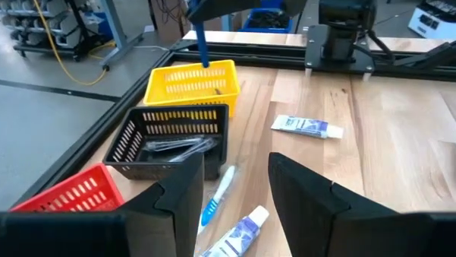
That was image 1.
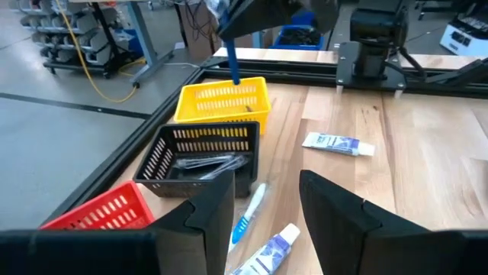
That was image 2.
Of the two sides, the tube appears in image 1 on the right.
